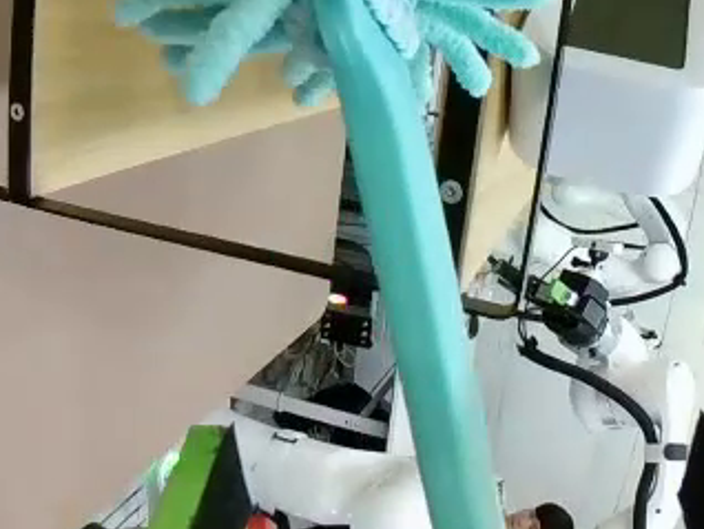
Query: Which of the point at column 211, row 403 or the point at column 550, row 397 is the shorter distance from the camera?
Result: The closer one is the point at column 211, row 403.
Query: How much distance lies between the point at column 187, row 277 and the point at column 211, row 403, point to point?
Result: I'd say 0.185 m.
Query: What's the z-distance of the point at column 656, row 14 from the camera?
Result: It's 0.255 m away.
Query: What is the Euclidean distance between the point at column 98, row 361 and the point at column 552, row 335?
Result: Just about 0.681 m.
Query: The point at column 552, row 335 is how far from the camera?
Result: Roughly 1.126 m from the viewpoint.
